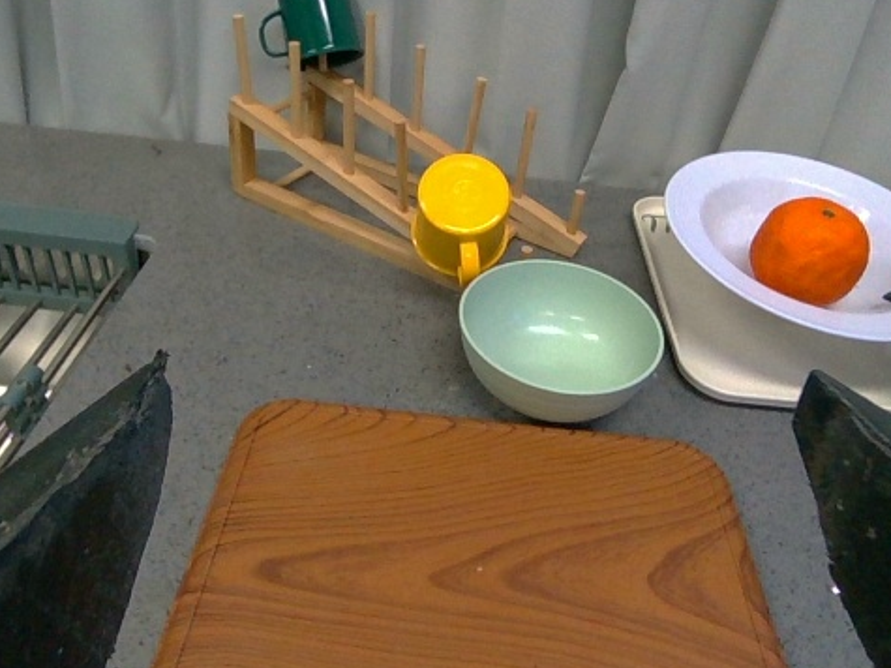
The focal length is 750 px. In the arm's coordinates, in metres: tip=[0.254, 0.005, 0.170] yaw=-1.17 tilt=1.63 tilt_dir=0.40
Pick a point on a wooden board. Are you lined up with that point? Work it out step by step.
Wooden board: at (381, 552)
Spot straight below the gripper: below the picture
Gap right in the picture ≈ -0.017 m
Gap up in the picture ≈ 0.208 m
Picture right, in the arm's axes = (cos(yaw), sin(yaw)) = (cos(-1.17), sin(-1.17)) = (0.390, -0.921)
Picture up, in the arm's axes = (-sin(yaw), cos(yaw)) = (0.921, 0.390)
Move = gap right × picture right + gap up × picture up = -0.017 × (0.390, -0.921) + 0.208 × (0.921, 0.390) = (0.185, 0.097) m
Target = tip + move = (0.254, 0.005) + (0.185, 0.097) = (0.439, 0.102) m
Length of the move = √(0.185² + 0.097²) = 0.209 m
Lined up (within 0.02 m)? 0.209 ≥ 0.02, so no
